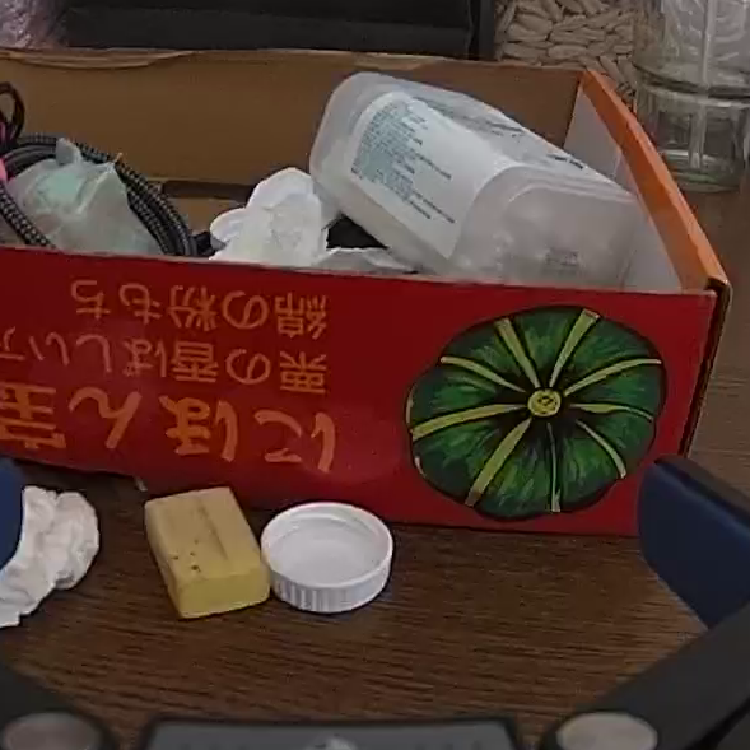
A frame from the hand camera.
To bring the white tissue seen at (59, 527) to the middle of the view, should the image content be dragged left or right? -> Right.
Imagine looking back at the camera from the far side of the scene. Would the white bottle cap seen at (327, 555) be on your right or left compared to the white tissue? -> Left.
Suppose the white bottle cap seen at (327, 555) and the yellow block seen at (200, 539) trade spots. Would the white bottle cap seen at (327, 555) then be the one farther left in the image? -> Yes.
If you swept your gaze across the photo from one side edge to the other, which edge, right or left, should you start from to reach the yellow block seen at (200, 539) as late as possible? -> Right.
